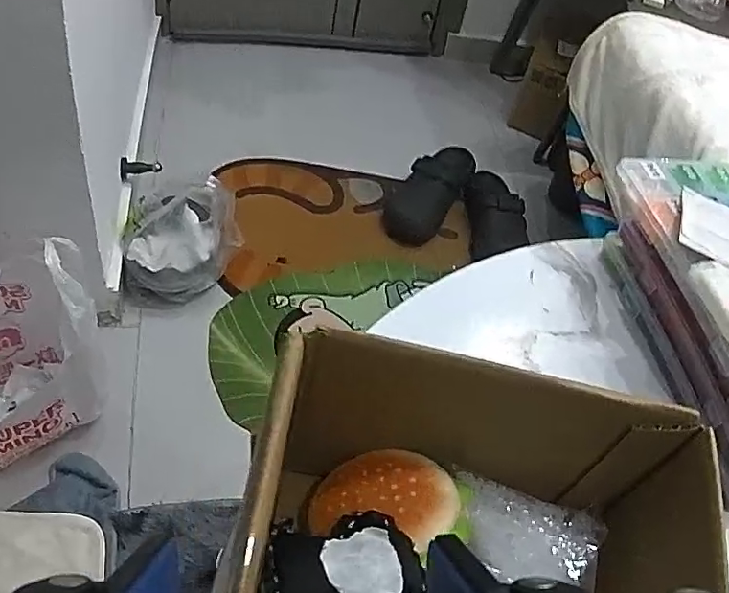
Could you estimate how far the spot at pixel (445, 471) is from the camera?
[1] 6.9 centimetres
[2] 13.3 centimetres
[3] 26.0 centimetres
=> [3] 26.0 centimetres
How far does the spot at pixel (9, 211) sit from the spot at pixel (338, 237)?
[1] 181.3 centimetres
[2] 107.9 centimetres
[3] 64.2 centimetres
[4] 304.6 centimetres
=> [3] 64.2 centimetres
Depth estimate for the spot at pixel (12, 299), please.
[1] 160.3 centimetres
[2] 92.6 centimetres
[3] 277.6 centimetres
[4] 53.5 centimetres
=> [2] 92.6 centimetres
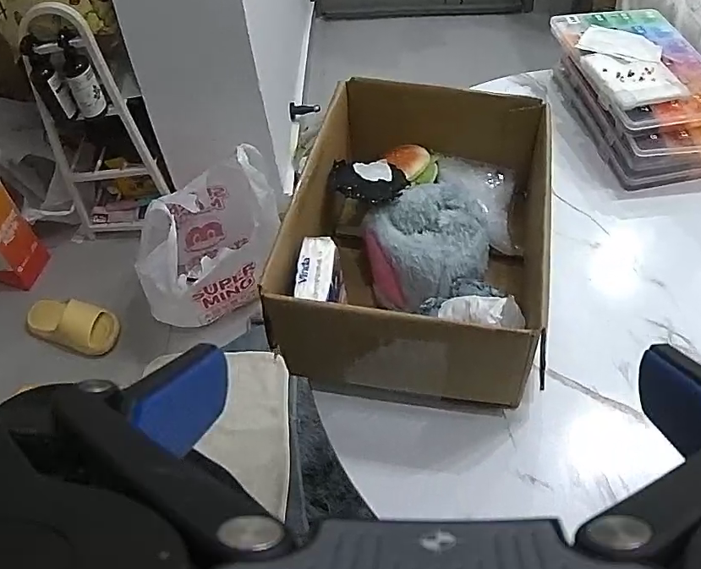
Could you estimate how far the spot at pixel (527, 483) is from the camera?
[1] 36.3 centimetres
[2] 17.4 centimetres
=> [1] 36.3 centimetres
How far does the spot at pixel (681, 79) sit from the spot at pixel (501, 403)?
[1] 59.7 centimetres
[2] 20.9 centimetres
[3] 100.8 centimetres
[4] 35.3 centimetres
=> [4] 35.3 centimetres
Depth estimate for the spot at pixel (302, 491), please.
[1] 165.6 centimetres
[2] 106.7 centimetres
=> [2] 106.7 centimetres
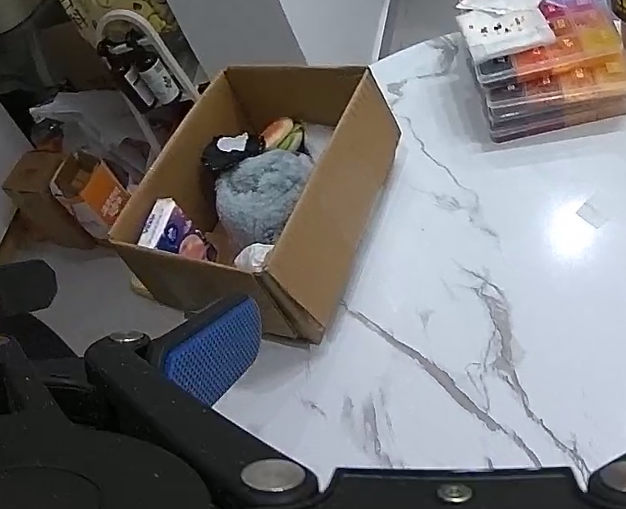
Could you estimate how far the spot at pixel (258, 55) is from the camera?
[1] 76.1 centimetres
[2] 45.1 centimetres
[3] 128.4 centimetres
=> [3] 128.4 centimetres
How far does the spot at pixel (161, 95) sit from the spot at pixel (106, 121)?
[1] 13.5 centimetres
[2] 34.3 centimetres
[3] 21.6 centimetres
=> [2] 34.3 centimetres
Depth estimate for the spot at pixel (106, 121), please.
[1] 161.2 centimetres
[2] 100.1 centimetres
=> [1] 161.2 centimetres
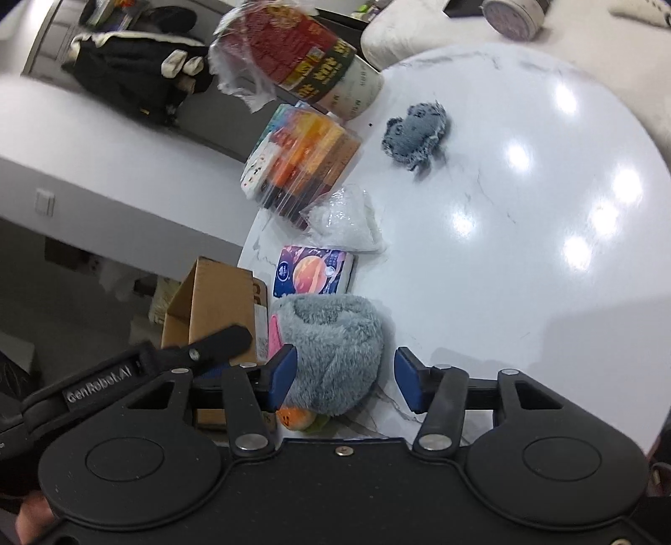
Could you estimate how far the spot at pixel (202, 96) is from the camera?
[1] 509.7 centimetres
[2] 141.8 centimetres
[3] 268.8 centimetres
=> [2] 141.8 centimetres
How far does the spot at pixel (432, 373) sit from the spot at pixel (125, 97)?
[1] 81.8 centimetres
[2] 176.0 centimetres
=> [2] 176.0 centimetres
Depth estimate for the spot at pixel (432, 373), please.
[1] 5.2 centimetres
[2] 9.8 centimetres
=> [2] 9.8 centimetres
